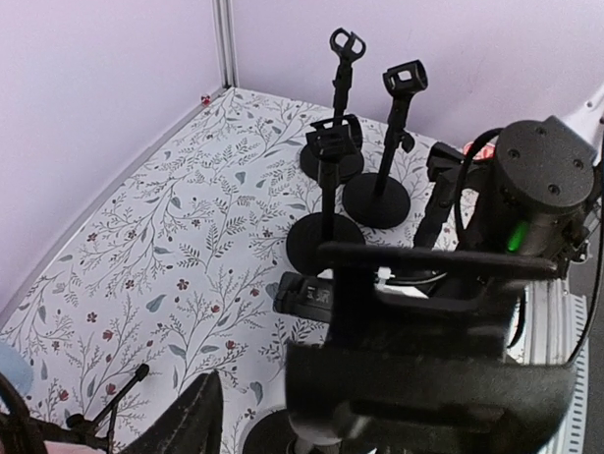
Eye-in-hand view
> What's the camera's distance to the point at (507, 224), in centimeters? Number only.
15.1
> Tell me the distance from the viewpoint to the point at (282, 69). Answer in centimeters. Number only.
74.0
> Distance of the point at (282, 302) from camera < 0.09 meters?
Nope
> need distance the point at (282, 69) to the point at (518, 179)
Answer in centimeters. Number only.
71.8
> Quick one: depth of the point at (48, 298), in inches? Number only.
15.8
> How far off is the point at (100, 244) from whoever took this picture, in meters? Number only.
0.467
